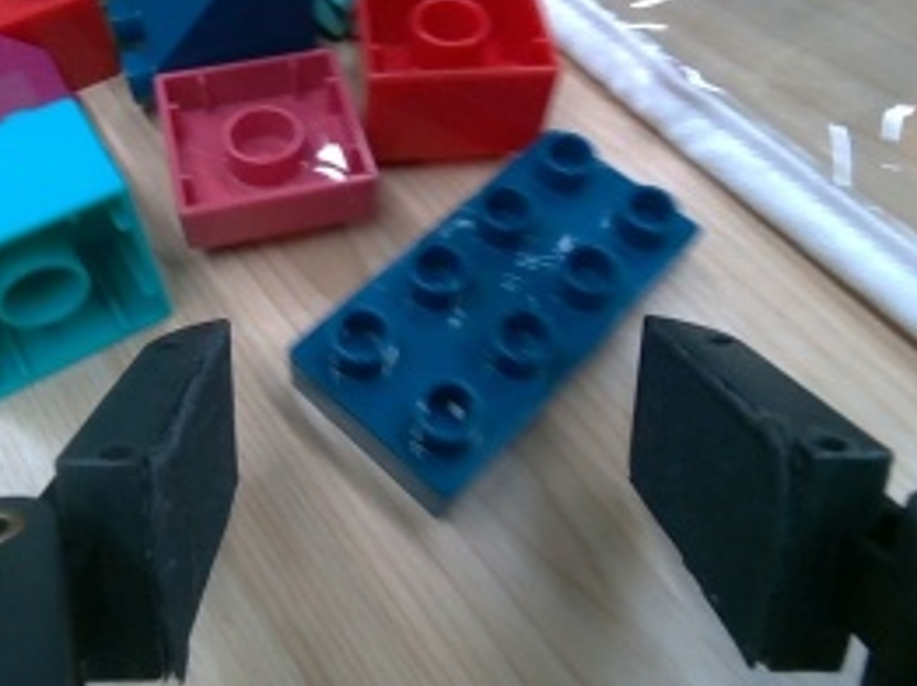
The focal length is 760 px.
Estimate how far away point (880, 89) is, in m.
0.155
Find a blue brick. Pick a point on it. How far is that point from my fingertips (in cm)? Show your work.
Where the fingertips would meet: pixel (433, 363), depth ≈ 11.2 cm
Blue brick: pixel (432, 362), depth ≈ 10.9 cm
Ahead = object depth - fingertip depth = 10.9 - 11.2 = -0.3 cm
Right of the fingertips ≈ 0.0 cm
Down from the fingertips ≈ 0.0 cm
Total distance = √(ahead² + right² + down²) = √((-0.3)² + 0.0² + 0.0²) = 0.3 cm
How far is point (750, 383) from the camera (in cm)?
7.7
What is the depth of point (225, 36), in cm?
13.0
